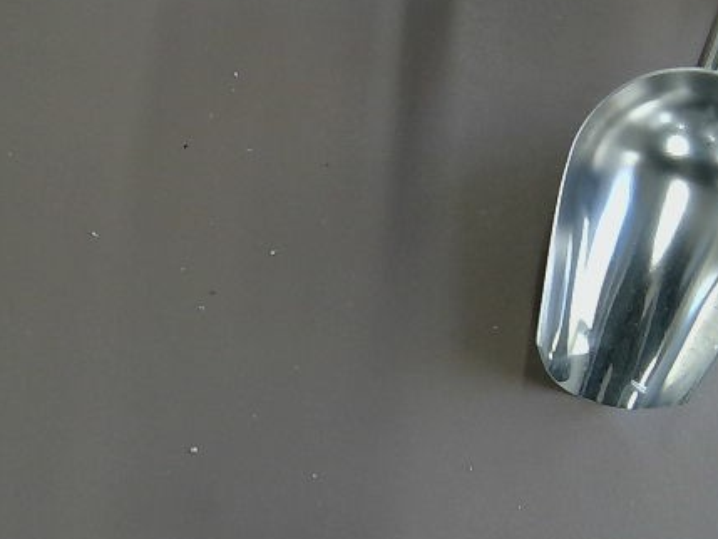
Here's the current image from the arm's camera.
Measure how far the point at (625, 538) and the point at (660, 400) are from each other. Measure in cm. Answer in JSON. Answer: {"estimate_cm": 6.3}
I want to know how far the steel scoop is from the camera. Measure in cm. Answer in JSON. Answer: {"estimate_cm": 33.4}
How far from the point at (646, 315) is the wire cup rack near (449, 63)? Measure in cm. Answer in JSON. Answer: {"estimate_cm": null}
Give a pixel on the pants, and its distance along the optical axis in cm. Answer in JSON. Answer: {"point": null, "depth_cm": null}
